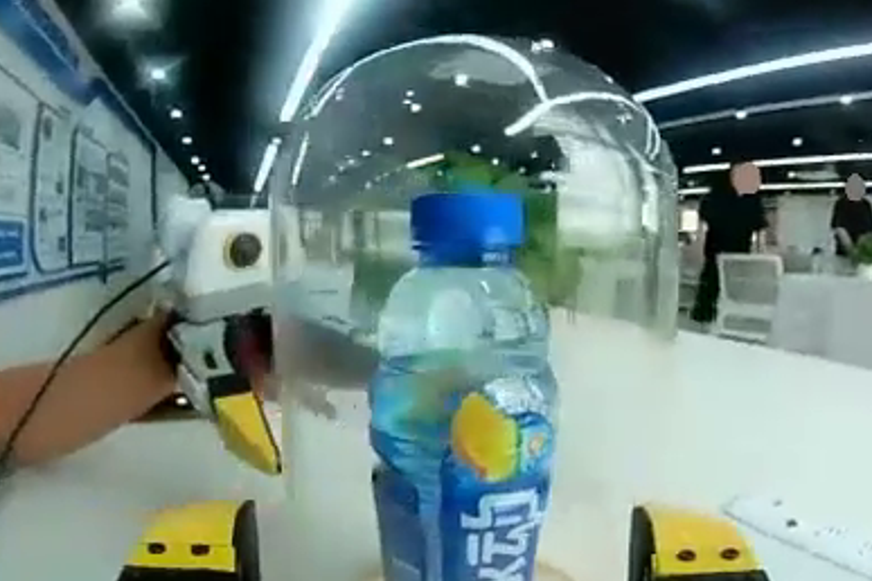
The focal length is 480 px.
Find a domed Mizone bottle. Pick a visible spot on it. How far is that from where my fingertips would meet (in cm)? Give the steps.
Where the fingertips would meet: pixel (485, 476), depth ≈ 12.8 cm
Domed Mizone bottle: pixel (465, 424), depth ≈ 14.4 cm
Forward = object depth - fingertip depth = 14.4 - 12.8 = 1.6 cm
Right of the fingertips ≈ -0.5 cm
Down from the fingertips ≈ -1.1 cm
Total distance = √(forward² + right² + down²) = √(1.6² + (-0.5)² + (-1.1)²) = 2.0 cm
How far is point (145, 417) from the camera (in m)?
0.478
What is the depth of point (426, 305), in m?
0.158
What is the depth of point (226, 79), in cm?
402.0
